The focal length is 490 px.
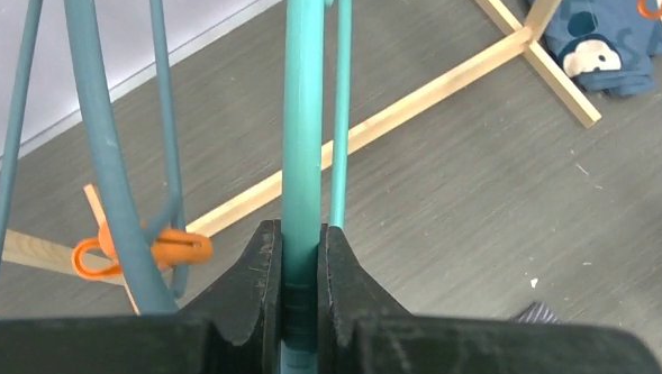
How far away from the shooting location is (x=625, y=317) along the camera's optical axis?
0.557 m

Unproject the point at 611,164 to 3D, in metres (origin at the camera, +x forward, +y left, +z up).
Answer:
(0.608, -0.341, 0.028)

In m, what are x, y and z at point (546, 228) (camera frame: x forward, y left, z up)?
(0.591, -0.255, -0.049)

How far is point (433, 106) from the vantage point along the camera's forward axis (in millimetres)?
647

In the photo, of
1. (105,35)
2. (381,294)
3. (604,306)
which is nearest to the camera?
(381,294)

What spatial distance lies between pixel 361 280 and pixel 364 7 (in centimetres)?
66.4

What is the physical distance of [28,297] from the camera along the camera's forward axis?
61.1cm

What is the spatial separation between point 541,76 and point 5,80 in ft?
2.255

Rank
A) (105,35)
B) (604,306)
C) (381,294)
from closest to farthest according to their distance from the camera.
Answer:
(381,294) → (604,306) → (105,35)

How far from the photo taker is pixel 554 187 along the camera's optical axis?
0.604m

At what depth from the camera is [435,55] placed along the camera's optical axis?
2.191 feet

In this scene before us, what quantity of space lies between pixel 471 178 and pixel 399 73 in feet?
0.563

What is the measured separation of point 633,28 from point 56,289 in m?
0.807

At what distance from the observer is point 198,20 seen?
27.03 inches

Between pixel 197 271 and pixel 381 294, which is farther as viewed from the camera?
pixel 197 271

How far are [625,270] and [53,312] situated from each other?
695 millimetres

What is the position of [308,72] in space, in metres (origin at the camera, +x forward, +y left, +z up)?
(0.121, 0.006, 0.029)

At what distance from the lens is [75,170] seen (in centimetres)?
65.8

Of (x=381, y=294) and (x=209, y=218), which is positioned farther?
(x=209, y=218)

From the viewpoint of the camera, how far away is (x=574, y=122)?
24.64 inches

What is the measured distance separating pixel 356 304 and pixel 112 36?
65.3 centimetres

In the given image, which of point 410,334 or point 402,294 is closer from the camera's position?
point 410,334

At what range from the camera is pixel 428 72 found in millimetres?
661
